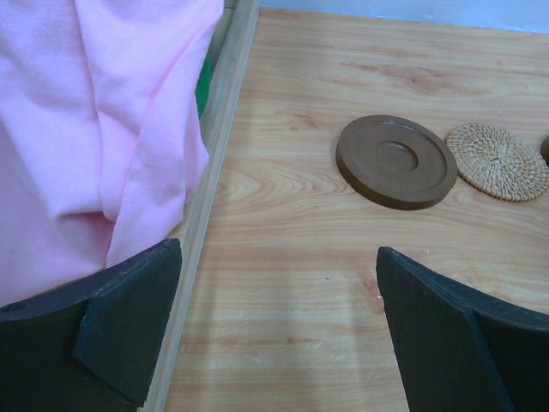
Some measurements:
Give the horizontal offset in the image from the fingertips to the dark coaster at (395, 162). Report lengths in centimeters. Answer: Right: 10.3 centimetres
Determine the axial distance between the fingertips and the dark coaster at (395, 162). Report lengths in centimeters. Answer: Roughly 14.8 centimetres
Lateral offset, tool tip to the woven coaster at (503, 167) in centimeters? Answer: Right: 21.0 centimetres
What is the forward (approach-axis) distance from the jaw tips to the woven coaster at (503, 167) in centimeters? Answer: Roughly 15.5 centimetres
